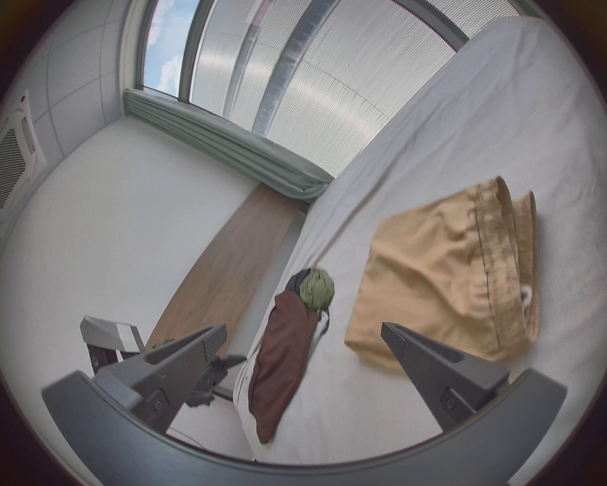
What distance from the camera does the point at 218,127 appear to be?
1.019m

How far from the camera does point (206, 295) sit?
0.798 metres

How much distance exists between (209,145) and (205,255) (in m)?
0.962

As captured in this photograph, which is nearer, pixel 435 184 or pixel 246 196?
pixel 435 184

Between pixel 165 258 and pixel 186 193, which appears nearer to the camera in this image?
pixel 165 258

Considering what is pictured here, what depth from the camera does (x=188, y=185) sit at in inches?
42.36

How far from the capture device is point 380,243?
0.889 ft

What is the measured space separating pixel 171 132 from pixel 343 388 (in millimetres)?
2094

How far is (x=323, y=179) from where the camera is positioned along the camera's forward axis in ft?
4.047

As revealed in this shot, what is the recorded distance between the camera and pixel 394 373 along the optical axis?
15.9 cm

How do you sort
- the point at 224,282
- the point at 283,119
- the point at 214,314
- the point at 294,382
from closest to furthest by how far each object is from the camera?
the point at 294,382
the point at 214,314
the point at 224,282
the point at 283,119

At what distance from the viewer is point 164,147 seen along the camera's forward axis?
3.606 feet

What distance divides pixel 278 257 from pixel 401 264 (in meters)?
0.959

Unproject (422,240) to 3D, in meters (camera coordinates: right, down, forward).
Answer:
(0.159, -0.004, 0.188)

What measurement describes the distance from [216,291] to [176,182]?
0.928m

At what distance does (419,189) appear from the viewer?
0.963 feet

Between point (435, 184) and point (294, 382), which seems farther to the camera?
point (294, 382)

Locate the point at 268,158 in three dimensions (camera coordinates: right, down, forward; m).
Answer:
(-0.263, -0.649, 1.164)

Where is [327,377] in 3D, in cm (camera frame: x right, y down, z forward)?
(4.6, 24.9, 25.1)

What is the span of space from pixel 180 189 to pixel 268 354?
1.264 meters

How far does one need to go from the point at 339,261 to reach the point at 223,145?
1307 mm

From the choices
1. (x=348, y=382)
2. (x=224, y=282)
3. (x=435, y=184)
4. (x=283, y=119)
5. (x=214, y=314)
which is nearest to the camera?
(x=348, y=382)

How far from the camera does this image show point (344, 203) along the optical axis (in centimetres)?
68.0
